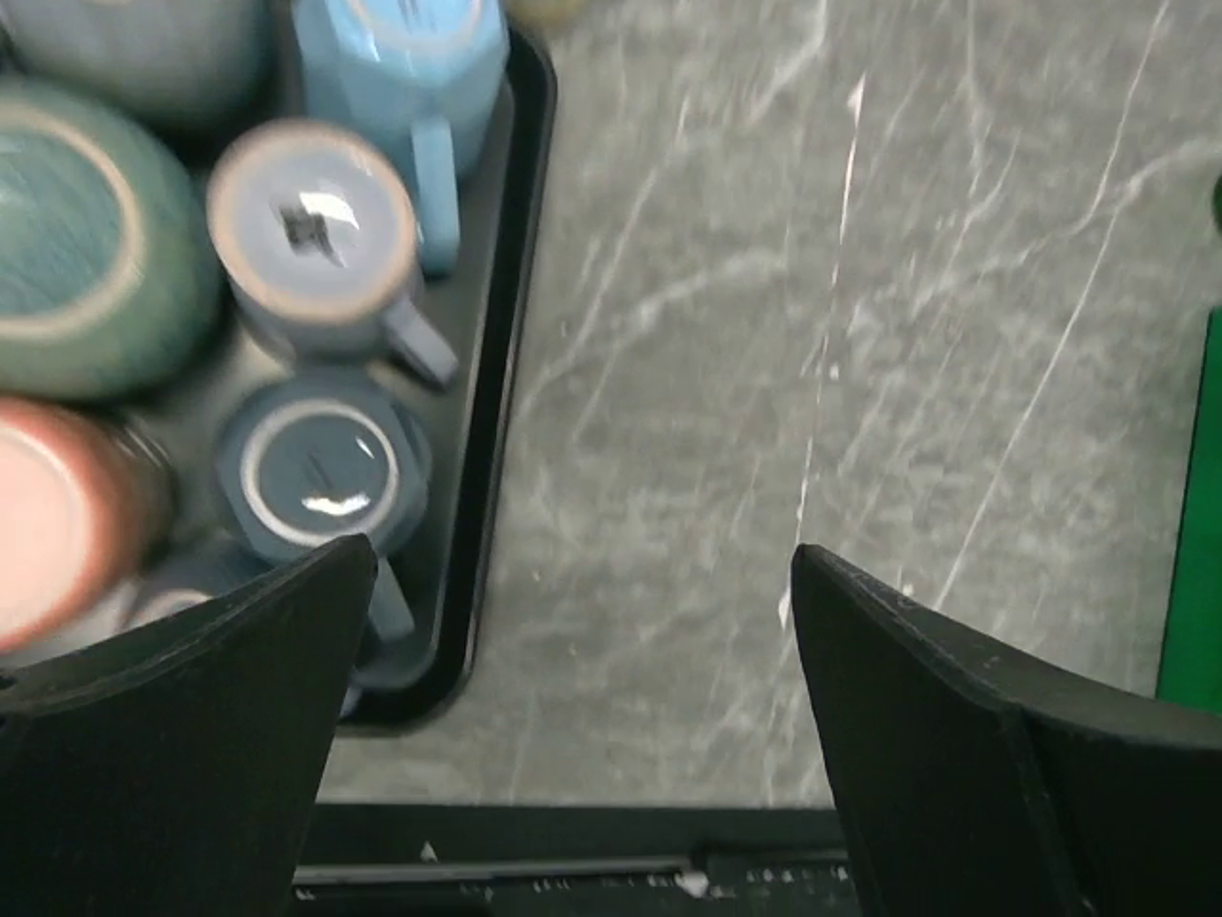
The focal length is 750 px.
Should the mug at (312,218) be slid right or left to be centred horizontally, assuming the camera doesn't move?
Answer:
right
Is the mug less wide than 2.7 centimetres? True or false?
Answer:
false
